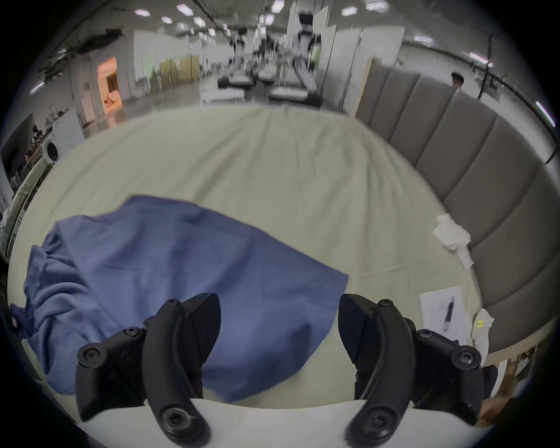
If you measured from the camera, would point (248, 90) or point (230, 276) be closer? Tell me briefly. -> Going with point (230, 276).
between point (169, 286) and point (171, 134) which is further from camera
Tell me briefly. -> Point (171, 134) is the more distant one.
Depth difference? point (215, 122) vs. point (183, 268). Tell me briefly. -> My estimate is 267 mm.
Quick check: how far is point (243, 318) from point (215, 122)? Tell me briefly. -> I'd say 527 mm.
So how far away from us is point (243, 318) in this picture? Tell me briefly. -> Somewhere near 145 mm.
